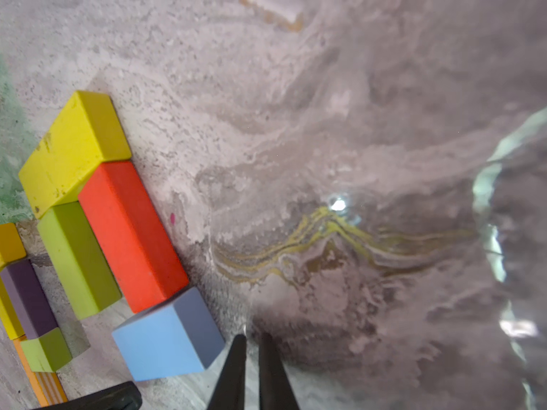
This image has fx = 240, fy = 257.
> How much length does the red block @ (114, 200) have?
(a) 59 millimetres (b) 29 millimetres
(a) 59 millimetres
